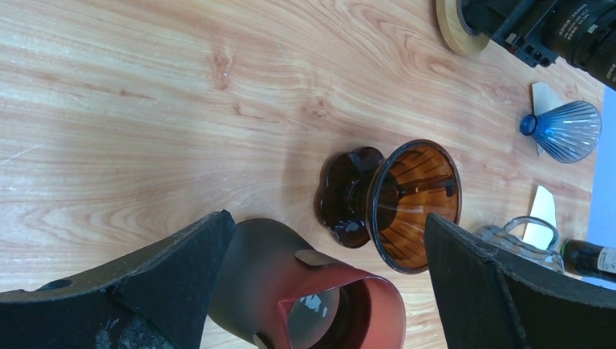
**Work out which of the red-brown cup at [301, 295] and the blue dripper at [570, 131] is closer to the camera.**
the red-brown cup

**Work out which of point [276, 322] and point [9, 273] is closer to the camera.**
point [276, 322]

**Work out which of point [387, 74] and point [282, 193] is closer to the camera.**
point [282, 193]

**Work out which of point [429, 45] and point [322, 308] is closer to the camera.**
point [322, 308]

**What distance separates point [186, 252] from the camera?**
roughly 11 cm

